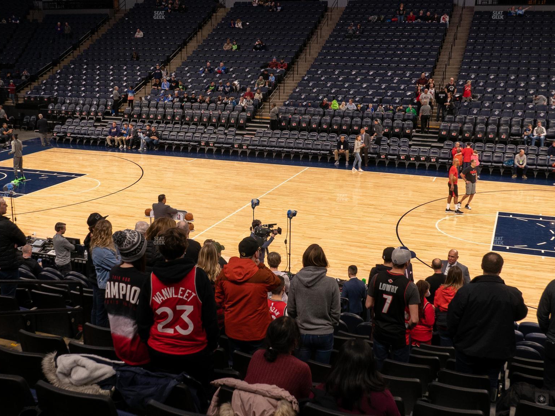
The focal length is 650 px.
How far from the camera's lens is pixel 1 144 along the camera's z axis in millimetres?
29123

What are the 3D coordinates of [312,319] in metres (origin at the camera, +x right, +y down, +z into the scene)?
(0.32, 1.02, 5.90)

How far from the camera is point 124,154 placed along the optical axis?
27.7m

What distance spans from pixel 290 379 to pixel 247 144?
24145 millimetres

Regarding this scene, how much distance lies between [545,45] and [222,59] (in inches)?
617

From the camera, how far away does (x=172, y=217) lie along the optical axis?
37.5ft

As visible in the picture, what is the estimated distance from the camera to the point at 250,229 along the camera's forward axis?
13208 millimetres

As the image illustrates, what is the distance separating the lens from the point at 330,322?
5.95 m

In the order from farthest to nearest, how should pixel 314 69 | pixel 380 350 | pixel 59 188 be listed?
pixel 314 69, pixel 59 188, pixel 380 350

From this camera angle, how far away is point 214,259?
6573 millimetres

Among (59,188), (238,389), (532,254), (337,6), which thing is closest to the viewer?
(238,389)

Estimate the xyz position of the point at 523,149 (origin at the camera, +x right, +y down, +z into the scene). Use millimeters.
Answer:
(8805, -2082, 23609)

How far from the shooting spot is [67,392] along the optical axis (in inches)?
146

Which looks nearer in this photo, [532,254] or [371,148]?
[532,254]

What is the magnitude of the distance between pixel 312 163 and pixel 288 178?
11.5 ft

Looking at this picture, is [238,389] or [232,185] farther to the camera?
[232,185]

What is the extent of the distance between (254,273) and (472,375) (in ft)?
6.82

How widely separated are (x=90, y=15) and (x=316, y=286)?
131 ft

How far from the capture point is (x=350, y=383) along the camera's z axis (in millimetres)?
3864

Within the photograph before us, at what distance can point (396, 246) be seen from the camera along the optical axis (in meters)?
15.1

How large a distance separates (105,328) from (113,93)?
2850 centimetres

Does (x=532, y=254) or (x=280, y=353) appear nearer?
(x=280, y=353)

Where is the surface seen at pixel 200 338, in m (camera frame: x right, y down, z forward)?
(-0.53, 0.89, 4.37)
